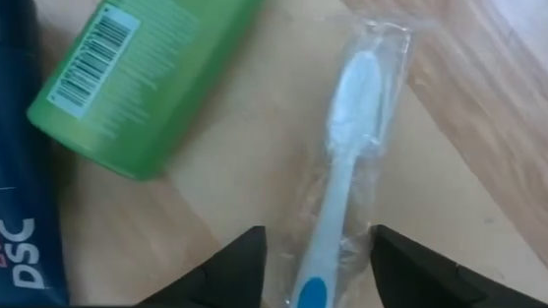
Prompt: Name the side of the blue-and-white toothbrush @ x=353, y=117 where the green bottle @ x=117, y=104 is, left or right. Answer in JSON.
Response: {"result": "left"}

Prompt: Cropping steadily from the left border, which object starts losing pixels first: the dark navy tube @ x=19, y=263 or the green bottle @ x=117, y=104? Answer in JSON.
Response: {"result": "the dark navy tube"}

Prompt: If this photo were rotated 180 degrees, which would then sit nearer the bottom edge, the dark navy tube @ x=19, y=263 or the blue-and-white toothbrush @ x=353, y=117? Answer in JSON.
Response: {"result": "the blue-and-white toothbrush"}

Prompt: If you traced a finger across the picture starting from its right side, would it hit the dark navy tube @ x=19, y=263 after the blue-and-white toothbrush @ x=353, y=117? Answer in JSON.
Response: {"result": "yes"}

Prompt: Scanning the photo from top to bottom, which of the blue-and-white toothbrush @ x=353, y=117 or the dark navy tube @ x=19, y=263 would you reach last? Answer in JSON.
Response: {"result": "the dark navy tube"}

